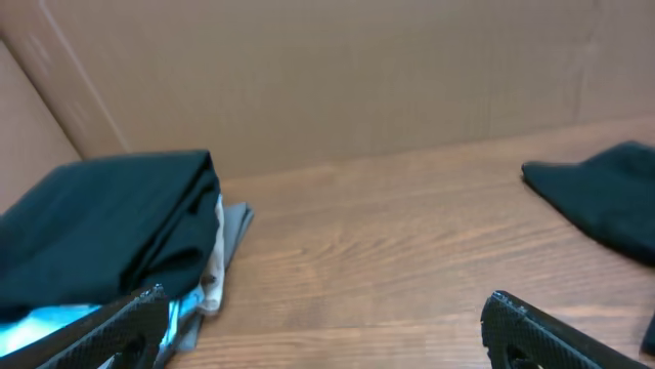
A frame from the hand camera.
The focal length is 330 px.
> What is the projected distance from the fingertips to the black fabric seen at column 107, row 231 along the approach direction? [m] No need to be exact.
Still 0.19 m.
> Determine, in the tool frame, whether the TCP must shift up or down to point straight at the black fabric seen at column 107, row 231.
Shift down.
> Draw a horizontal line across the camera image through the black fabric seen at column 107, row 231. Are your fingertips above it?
No.
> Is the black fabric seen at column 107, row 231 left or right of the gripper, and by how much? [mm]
It comes to 210 mm to the left.
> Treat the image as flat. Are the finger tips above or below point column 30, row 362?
The finger tips appear above point column 30, row 362 in the image.
